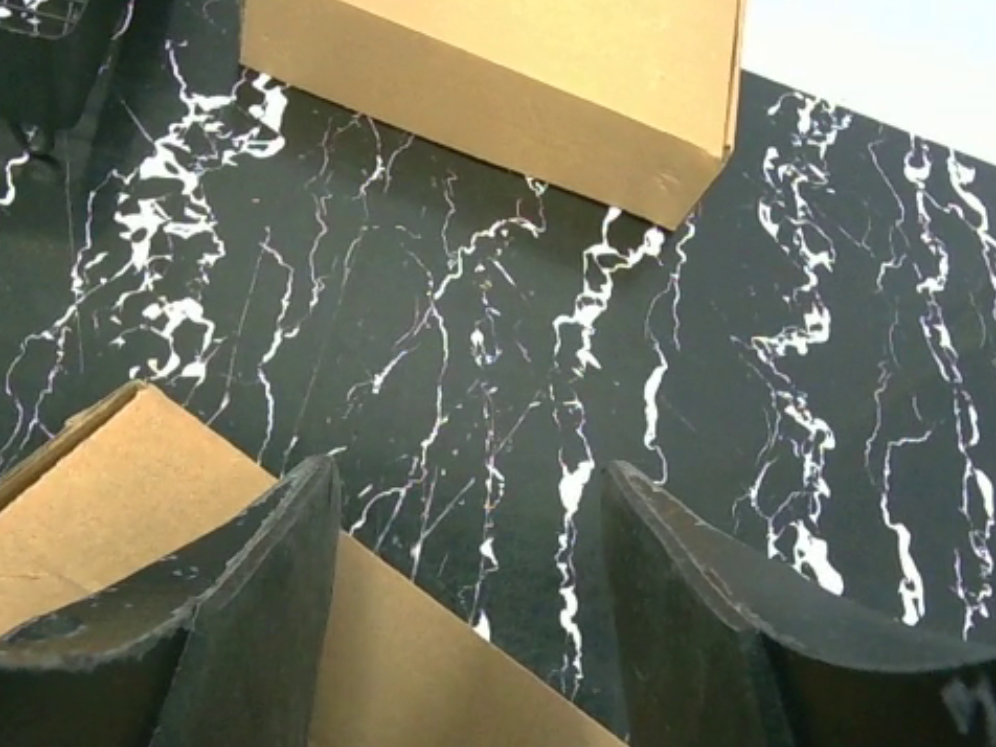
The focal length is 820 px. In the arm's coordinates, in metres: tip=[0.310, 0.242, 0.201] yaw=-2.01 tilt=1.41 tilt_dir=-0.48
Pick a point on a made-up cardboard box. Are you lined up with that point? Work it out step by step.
Made-up cardboard box: pixel (482, 9)
Going straight down, the gripper lands at: (352, 679)
Error right in the picture ≈ 0.038 m
Error up in the picture ≈ 0.317 m
Picture right, in the arm's axes = (cos(yaw), sin(yaw)) = (cos(-2.01), sin(-2.01)) = (-0.425, -0.905)
Picture up, in the arm's axes = (-sin(yaw), cos(yaw)) = (0.905, -0.425)
Move = error right * picture right + error up * picture up = 0.038 * (-0.425, -0.905) + 0.317 * (0.905, -0.425) = (0.271, -0.169) m
New position = tip + move = (0.310, 0.242) + (0.271, -0.169) = (0.581, 0.073) m
Distance to move = sqrt(0.271^2 + (-0.169)^2) = 0.319 m
Lined up (within 0.02 m)? 0.319 >= 0.02, so no
